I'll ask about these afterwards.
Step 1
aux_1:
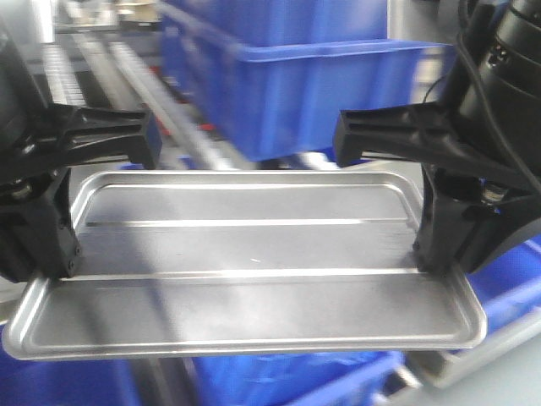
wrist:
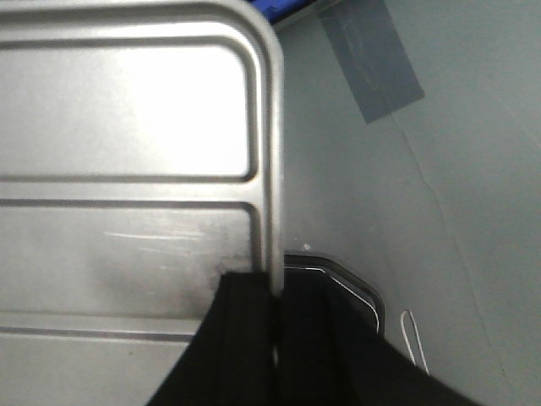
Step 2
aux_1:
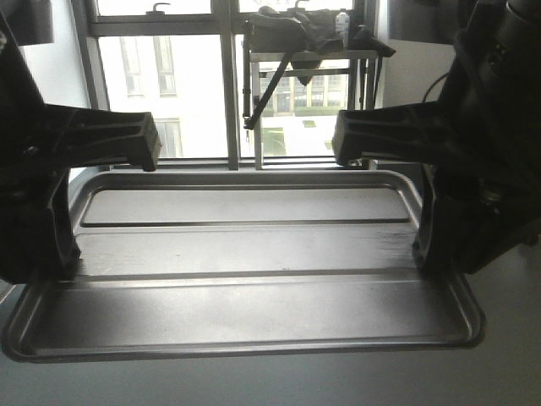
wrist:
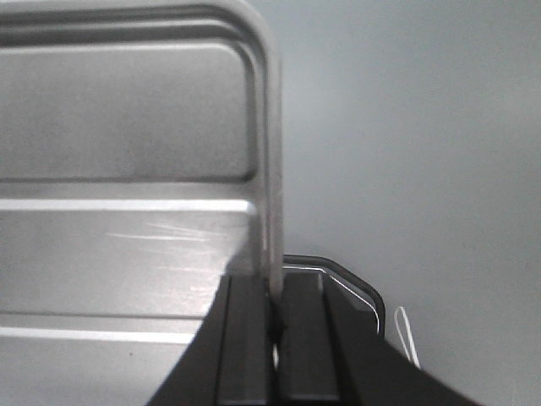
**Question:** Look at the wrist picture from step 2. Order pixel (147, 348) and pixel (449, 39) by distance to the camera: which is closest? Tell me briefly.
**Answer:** pixel (147, 348)

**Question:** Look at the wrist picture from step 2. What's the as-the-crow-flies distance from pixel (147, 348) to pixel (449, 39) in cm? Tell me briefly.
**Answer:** approx 108 cm

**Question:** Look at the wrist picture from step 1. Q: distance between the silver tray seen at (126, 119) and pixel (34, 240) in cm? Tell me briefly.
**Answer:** Around 5 cm, point to point.

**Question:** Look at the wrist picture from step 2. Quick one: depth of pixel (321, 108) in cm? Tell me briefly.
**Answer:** Around 100 cm.

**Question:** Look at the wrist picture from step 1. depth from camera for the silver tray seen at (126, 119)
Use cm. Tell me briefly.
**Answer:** About 12 cm.

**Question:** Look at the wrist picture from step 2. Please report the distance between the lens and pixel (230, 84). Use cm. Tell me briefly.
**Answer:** I'd estimate 11 cm.

